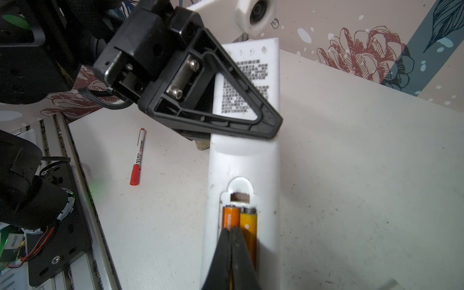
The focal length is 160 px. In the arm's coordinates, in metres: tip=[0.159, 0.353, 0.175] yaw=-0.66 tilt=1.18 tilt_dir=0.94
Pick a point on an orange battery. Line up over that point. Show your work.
Orange battery: at (231, 218)
Spot straight below the gripper: (238, 268)
Gap right in the image ≈ 0.002 m
Gap up in the image ≈ 0.008 m
Image right, in the arm's axes = (cos(yaw), sin(yaw)) = (cos(-0.66), sin(-0.66)) = (0.790, -0.613)
Image up, in the arm's axes = (-sin(yaw), cos(yaw)) = (0.613, 0.790)
Move = gap right × image right + gap up × image up = 0.002 × (0.790, -0.613) + 0.008 × (0.613, 0.790) = (0.006, 0.005) m
Target = tip + move = (0.159, 0.353) + (0.006, 0.005) = (0.165, 0.358) m
Length of the move = √(0.006² + 0.005²) = 0.008 m
Lined up to begin with (within 0.02 m)? 0.008 < 0.02, so yes
